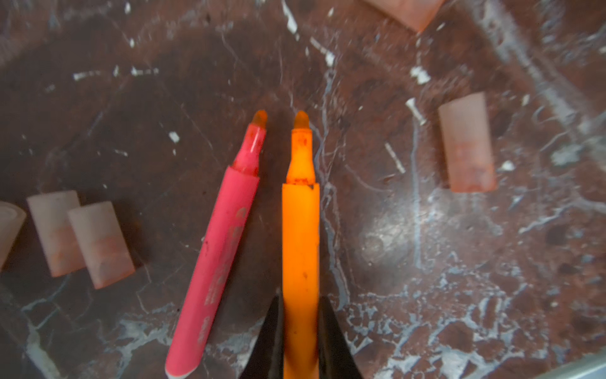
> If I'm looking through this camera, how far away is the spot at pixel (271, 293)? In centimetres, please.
In camera coordinates, the spot at pixel (271, 293) has a depth of 10.8 centimeters.
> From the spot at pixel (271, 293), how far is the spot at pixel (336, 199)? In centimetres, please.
The distance from the spot at pixel (271, 293) to the spot at pixel (336, 199) is 5.5 centimeters.
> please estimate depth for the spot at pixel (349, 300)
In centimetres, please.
Looking through the camera, the spot at pixel (349, 300) is about 10.6 centimeters away.
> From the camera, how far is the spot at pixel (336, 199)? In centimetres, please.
In camera coordinates, the spot at pixel (336, 199) has a depth of 10.2 centimeters.
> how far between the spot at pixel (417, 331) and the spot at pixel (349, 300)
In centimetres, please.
The 3D distance between the spot at pixel (417, 331) and the spot at pixel (349, 300) comes to 3.6 centimeters.
